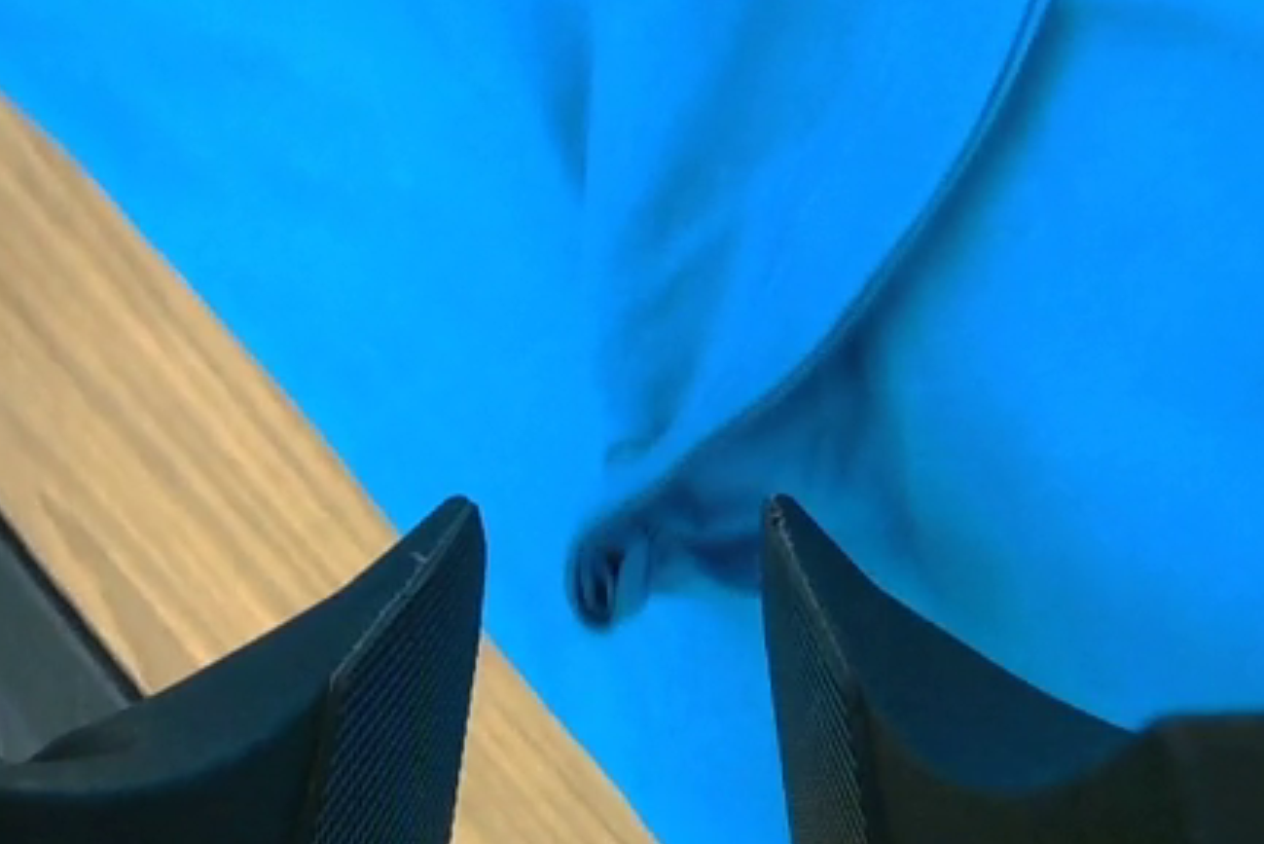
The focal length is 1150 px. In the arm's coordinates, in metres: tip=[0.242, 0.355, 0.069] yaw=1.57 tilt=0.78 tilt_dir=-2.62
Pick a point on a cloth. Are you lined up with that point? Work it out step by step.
Cloth: pixel (684, 94)
Going straight down, the gripper lands at: (721, 453)
Offset right in the picture ≈ -0.006 m
Offset up in the picture ≈ 0.054 m
Picture right, in the arm's axes = (cos(yaw), sin(yaw)) = (cos(1.57), sin(1.57)) = (0.001, 1.000)
Picture up, in the arm's axes = (-sin(yaw), cos(yaw)) = (-1.000, 0.001)
Move = offset right × picture right + offset up × picture up = -0.006 × (0.001, 1.000) + 0.054 × (-1.000, 0.001) = (-0.054, -0.006) m
Goal = tip + move = (0.242, 0.355) + (-0.054, -0.006) = (0.188, 0.349) m
Length of the move = √((-0.054)² + (-0.006)²) = 0.054 m
Lined up (within 0.02 m)? 0.054 ≥ 0.02, so no
